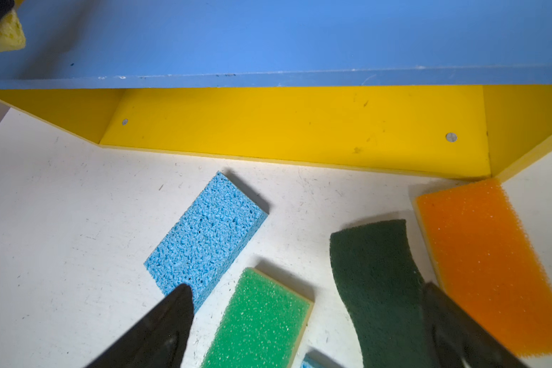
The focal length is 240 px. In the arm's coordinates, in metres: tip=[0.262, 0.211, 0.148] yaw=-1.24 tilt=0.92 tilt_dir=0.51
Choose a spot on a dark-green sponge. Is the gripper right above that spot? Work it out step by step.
Dark-green sponge: at (377, 278)
Spot straight below the gripper: (338, 284)
Error right in the image ≈ 0.032 m
Error up in the image ≈ 0.004 m
Image right, in the arm's axes = (cos(yaw), sin(yaw)) = (cos(-1.24), sin(-1.24)) = (0.325, -0.946)
Image up, in the arm's axes = (-sin(yaw), cos(yaw)) = (0.946, 0.325)
Move = error right × image right + error up × image up = 0.032 × (0.325, -0.946) + 0.004 × (0.946, 0.325) = (0.014, -0.029) m
New position = tip + move = (0.262, 0.211) + (0.014, -0.029) = (0.276, 0.182) m
Length of the move = √(0.014² + (-0.029)²) = 0.032 m
Lined up (within 0.02 m)? 0.032 ≥ 0.02, so no
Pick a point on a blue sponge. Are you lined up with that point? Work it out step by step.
Blue sponge: at (195, 254)
Spot straight below the gripper: (338, 284)
Error right in the image ≈ -0.145 m
Error up in the image ≈ 0.027 m
Image right, in the arm's axes = (cos(yaw), sin(yaw)) = (cos(-1.24), sin(-1.24)) = (0.325, -0.946)
Image up, in the arm's axes = (-sin(yaw), cos(yaw)) = (0.946, 0.325)
Move = error right × image right + error up × image up = -0.145 × (0.325, -0.946) + 0.027 × (0.946, 0.325) = (-0.022, 0.146) m
New position = tip + move = (0.262, 0.211) + (-0.022, 0.146) = (0.240, 0.357) m
Length of the move = √((-0.022)² + 0.146²) = 0.148 m
Lined up (within 0.02 m)? 0.148 ≥ 0.02, so no
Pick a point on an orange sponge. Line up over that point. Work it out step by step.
Orange sponge: at (489, 269)
Spot straight below the gripper: (338, 284)
Error right in the image ≈ 0.114 m
Error up in the image ≈ 0.009 m
Image right, in the arm's axes = (cos(yaw), sin(yaw)) = (cos(-1.24), sin(-1.24)) = (0.325, -0.946)
Image up, in the arm's axes = (-sin(yaw), cos(yaw)) = (0.946, 0.325)
Move = error right × image right + error up × image up = 0.114 × (0.325, -0.946) + 0.009 × (0.946, 0.325) = (0.046, -0.105) m
New position = tip + move = (0.262, 0.211) + (0.046, -0.105) = (0.308, 0.106) m
Length of the move = √(0.046² + (-0.105)²) = 0.115 m
Lined up before moving (within 0.02 m)? 0.115 ≥ 0.02, so no
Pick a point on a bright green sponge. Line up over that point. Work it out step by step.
Bright green sponge: at (256, 340)
Spot straight below the gripper: (338, 284)
Error right in the image ≈ -0.071 m
Error up in the image ≈ -0.039 m
Image right, in the arm's axes = (cos(yaw), sin(yaw)) = (cos(-1.24), sin(-1.24)) = (0.325, -0.946)
Image up, in the arm's axes = (-sin(yaw), cos(yaw)) = (0.946, 0.325)
Move = error right × image right + error up × image up = -0.071 × (0.325, -0.946) + (-0.039) × (0.946, 0.325) = (-0.060, 0.054) m
New position = tip + move = (0.262, 0.211) + (-0.060, 0.054) = (0.202, 0.265) m
Length of the move = √((-0.060)² + 0.054²) = 0.081 m
Lined up before moving (within 0.02 m)? 0.081 ≥ 0.02, so no
